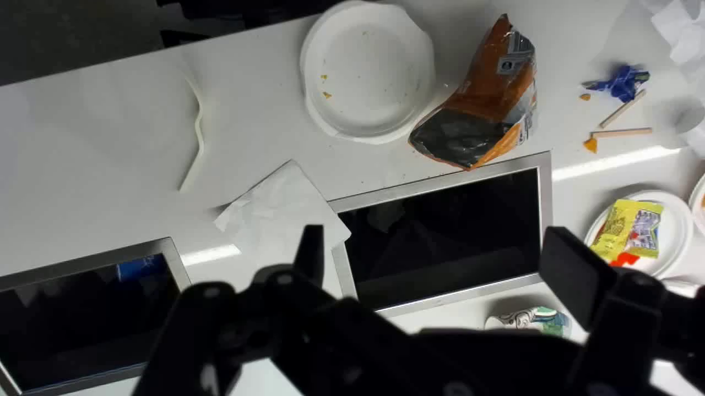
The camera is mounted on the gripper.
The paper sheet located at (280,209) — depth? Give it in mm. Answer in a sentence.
The paper sheet located at (280,209) has a depth from the camera of 486 mm.

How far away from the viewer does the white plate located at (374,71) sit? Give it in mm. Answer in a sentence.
The white plate located at (374,71) is at a depth of 439 mm.

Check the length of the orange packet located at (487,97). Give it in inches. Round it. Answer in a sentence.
In the real world, the longest dimension of the orange packet located at (487,97) is about 6 in.

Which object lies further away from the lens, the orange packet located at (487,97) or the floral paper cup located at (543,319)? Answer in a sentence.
In this photo, of the orange packet located at (487,97) and the floral paper cup located at (543,319), the more distant one is the floral paper cup.

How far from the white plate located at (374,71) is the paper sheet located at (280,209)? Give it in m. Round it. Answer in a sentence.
Taking depth into account, the paper sheet located at (280,209) and the white plate located at (374,71) are 0.19 m apart.

